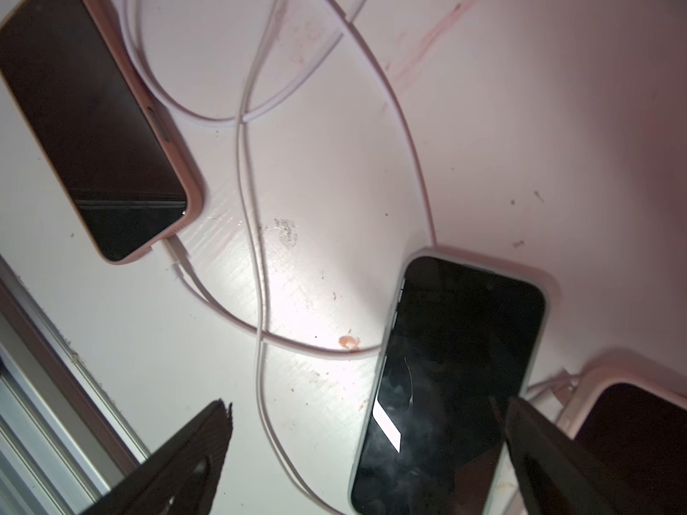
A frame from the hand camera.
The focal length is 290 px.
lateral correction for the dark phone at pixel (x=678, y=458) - Right
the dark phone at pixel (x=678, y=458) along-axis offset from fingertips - 2.1 centimeters
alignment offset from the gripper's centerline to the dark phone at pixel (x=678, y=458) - Right: 15.1 centimeters / down: 5.7 centimeters
